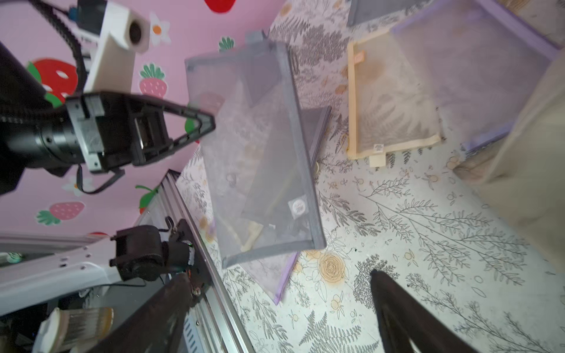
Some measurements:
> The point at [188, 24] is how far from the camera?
Roughly 515 millimeters
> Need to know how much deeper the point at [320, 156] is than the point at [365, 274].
Roughly 93 millimeters
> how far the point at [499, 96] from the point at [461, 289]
Roughly 218 millimeters
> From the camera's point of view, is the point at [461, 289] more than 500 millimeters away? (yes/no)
No
